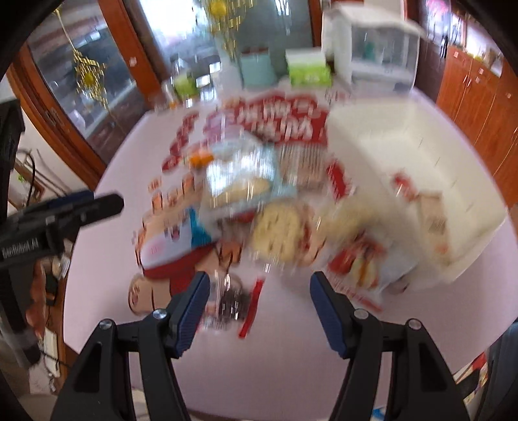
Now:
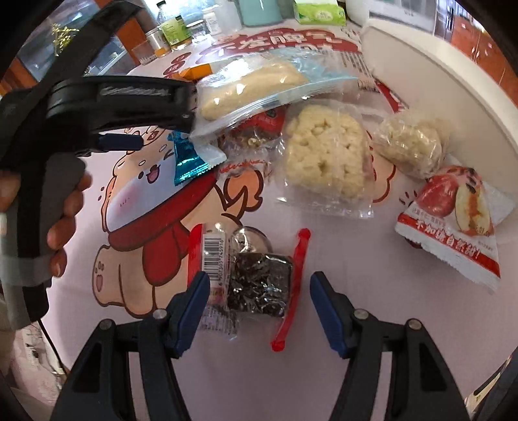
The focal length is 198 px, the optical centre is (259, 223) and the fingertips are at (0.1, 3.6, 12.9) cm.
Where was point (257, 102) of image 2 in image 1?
[237, 207]
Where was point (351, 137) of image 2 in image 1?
[290, 228]
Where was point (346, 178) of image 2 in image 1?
[283, 253]
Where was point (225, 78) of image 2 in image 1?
[219, 183]
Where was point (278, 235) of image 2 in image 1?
[247, 279]
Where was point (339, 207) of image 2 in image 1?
[281, 267]
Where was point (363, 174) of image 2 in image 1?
[294, 250]
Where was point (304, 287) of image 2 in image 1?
[259, 307]
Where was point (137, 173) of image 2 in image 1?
[163, 229]
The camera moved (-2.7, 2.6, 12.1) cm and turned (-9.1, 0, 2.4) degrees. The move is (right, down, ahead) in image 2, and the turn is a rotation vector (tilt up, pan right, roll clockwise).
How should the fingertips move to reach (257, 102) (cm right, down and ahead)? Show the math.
Match in image 1: (237, 207)
Lens distortion: too large to triangulate
Depth by eye: about 11.9 cm
Right of the camera: about -0.2 cm
Down from the camera: about -8.3 cm
From the fingertips = (right, down, depth) - fingertips = (-0.2, -8.3, 11.9) - (0.1, 3.6, 12.9) = (-0.3, -11.9, -1.0) cm
Between the fingers? no
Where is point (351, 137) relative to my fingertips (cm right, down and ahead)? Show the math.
Match in image 1: (290, 228)
Lens distortion: too large to triangulate
Depth by eye: about 11.9 cm
Right of the camera: about 6.4 cm
Down from the camera: about -6.0 cm
From the fingertips = (right, down, depth) - fingertips = (6.4, -6.0, 11.9) - (0.1, 3.6, 12.9) = (6.3, -9.6, -1.0) cm
Between the fingers? no
